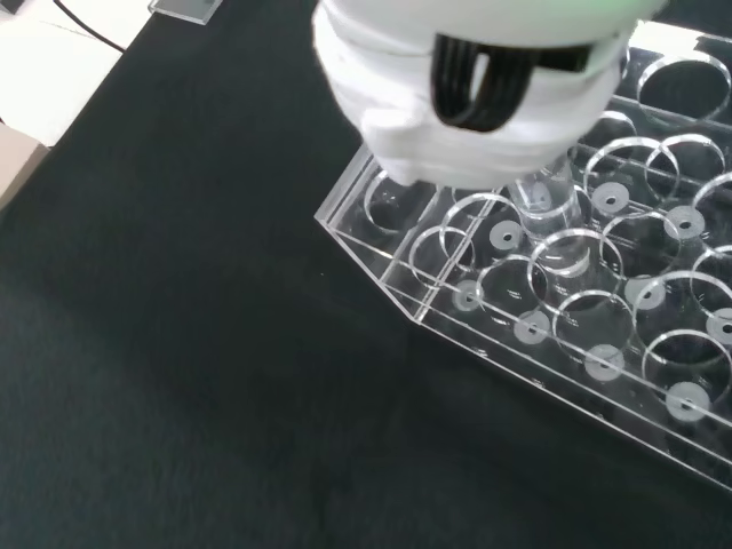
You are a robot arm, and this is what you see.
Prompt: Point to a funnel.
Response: Not visible

Prompt: Estimate depth: the spot at pixel (423,227).
Response: 212 millimeters

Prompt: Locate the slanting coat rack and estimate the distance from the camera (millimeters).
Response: Not in the image

Prompt: At which pixel can you see a rack, and how far away, in millimeters?
Response: (595,332), 210 millimeters

